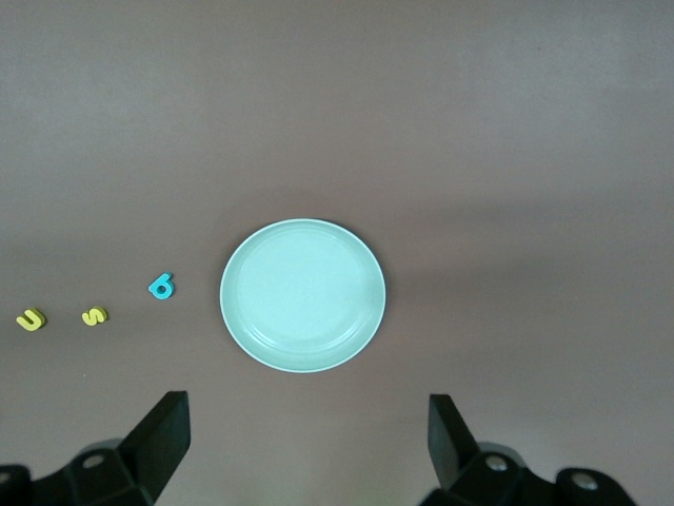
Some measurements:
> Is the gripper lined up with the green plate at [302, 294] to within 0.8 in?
no
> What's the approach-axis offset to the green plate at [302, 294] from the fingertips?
34.4 cm
